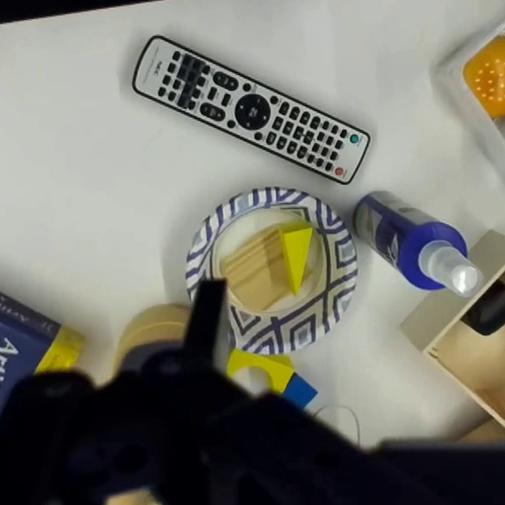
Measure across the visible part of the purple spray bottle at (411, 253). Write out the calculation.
True span ≈ 4.9 cm
Edge pixels: (401, 275), (431, 217)
Apparent span = √((431 - 401)² + (275 - 217)²) = 65 px
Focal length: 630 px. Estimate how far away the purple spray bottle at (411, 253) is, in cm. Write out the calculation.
Depth = focal length · true span / apparent span = 630 · 4.9 / 65 = 47.5 cm
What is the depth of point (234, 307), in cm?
57.7
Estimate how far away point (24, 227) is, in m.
0.54
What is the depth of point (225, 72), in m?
0.53
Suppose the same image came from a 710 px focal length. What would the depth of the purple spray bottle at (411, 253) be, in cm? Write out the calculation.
Depth = focal length · true span / apparent span = 710 · 4.9 / 65 = 53.5 cm
